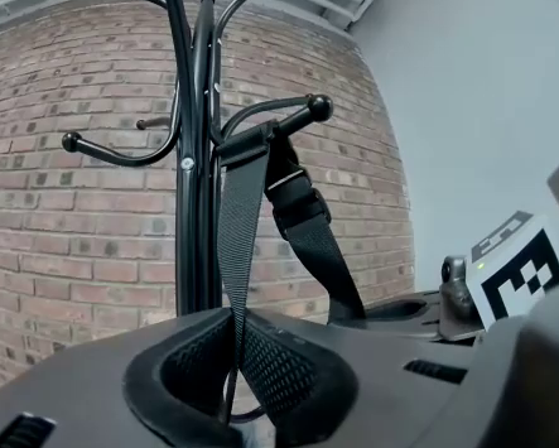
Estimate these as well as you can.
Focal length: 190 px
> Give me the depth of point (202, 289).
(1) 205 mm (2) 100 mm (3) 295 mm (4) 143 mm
4
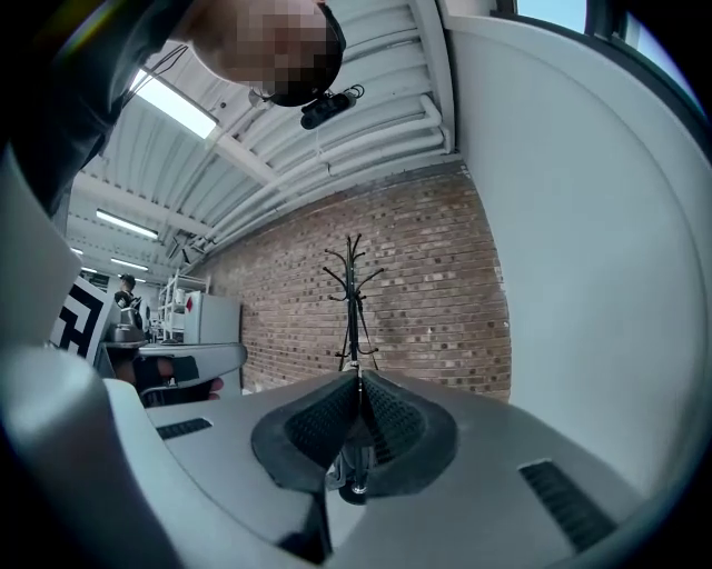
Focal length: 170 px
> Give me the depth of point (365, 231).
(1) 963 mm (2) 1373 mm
2
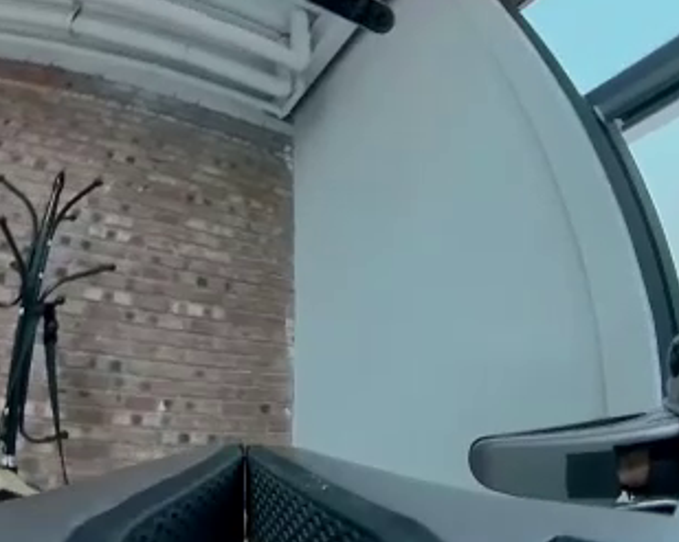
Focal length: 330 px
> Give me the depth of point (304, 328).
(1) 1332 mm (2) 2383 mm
1
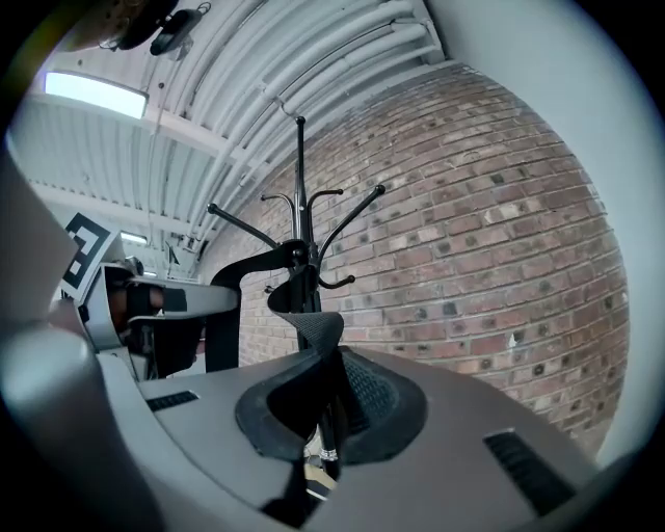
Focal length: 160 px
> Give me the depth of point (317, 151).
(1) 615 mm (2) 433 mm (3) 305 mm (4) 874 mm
4
